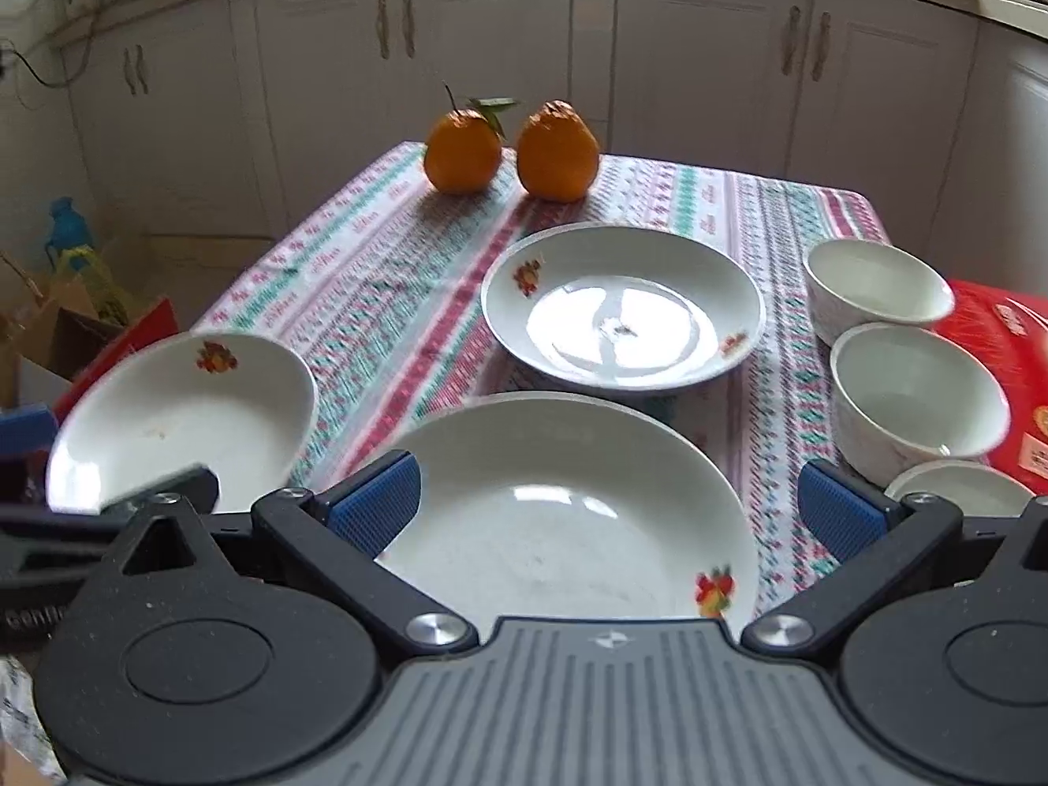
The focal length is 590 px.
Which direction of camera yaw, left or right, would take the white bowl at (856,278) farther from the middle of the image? left
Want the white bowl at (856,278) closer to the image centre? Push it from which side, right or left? right
